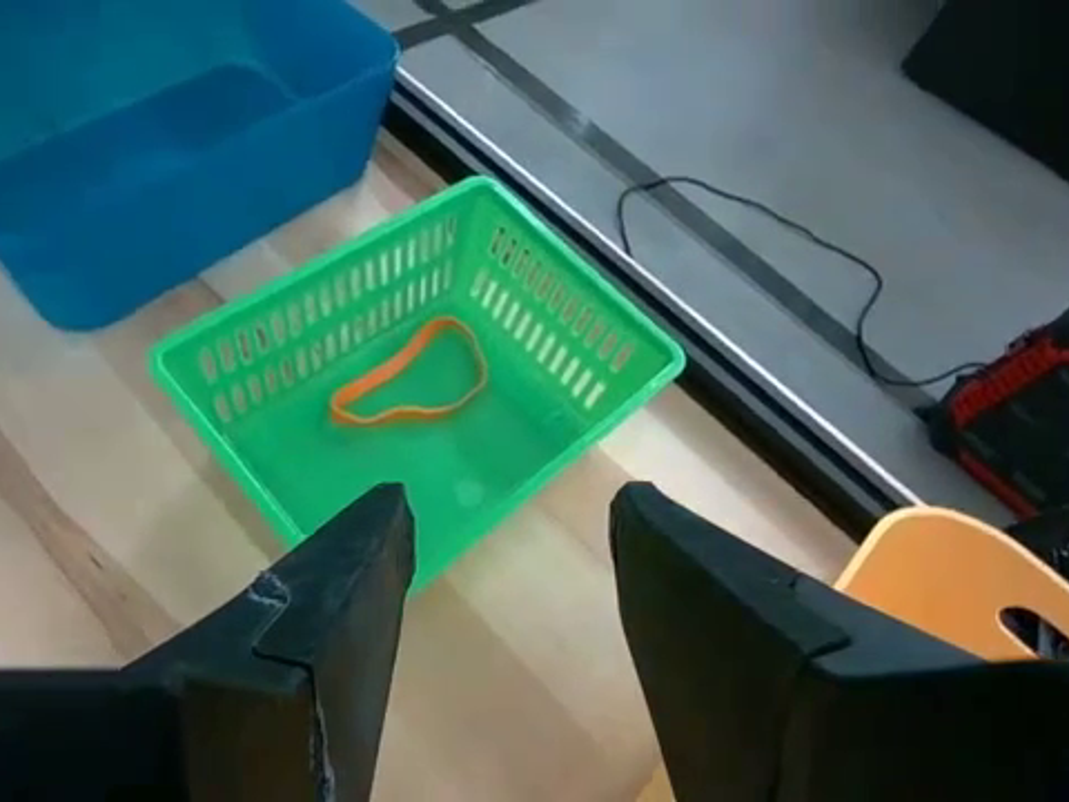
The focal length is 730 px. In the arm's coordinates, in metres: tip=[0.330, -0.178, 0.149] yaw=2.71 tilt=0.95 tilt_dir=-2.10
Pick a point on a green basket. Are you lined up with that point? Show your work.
Green basket: at (464, 259)
Spot straight below the gripper: (423, 708)
Error right in the picture ≈ 0.011 m
Error up in the picture ≈ 0.175 m
Picture right, in the arm's axes = (cos(yaw), sin(yaw)) = (cos(2.71), sin(2.71)) = (-0.908, 0.418)
Picture up, in the arm's axes = (-sin(yaw), cos(yaw)) = (-0.418, -0.908)
Move = error right × picture right + error up × picture up = 0.011 × (-0.908, 0.418) + 0.175 × (-0.418, -0.908) = (-0.083, -0.154) m
Target = tip + move = (0.330, -0.178) + (-0.083, -0.154) = (0.247, -0.332) m
Distance to move = √((-0.083)² + (-0.154)²) = 0.175 m
Lined up (within 0.02 m)? 0.175 ≥ 0.02, so no
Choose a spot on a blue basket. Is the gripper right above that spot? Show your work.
Blue basket: at (128, 130)
Spot straight below the gripper: (423, 708)
Error right in the picture ≈ -0.152 m
Error up in the picture ≈ 0.255 m
Picture right, in the arm's axes = (cos(yaw), sin(yaw)) = (cos(2.71), sin(2.71)) = (-0.908, 0.418)
Picture up, in the arm's axes = (-sin(yaw), cos(yaw)) = (-0.418, -0.908)
Move = error right × picture right + error up × picture up = -0.152 × (-0.908, 0.418) + 0.255 × (-0.418, -0.908) = (0.031, -0.295) m
Target = tip + move = (0.330, -0.178) + (0.031, -0.295) = (0.361, -0.473) m
Distance to move = √(0.031² + (-0.295)²) = 0.297 m
Lined up (within 0.02 m)? 0.297 ≥ 0.02, so no
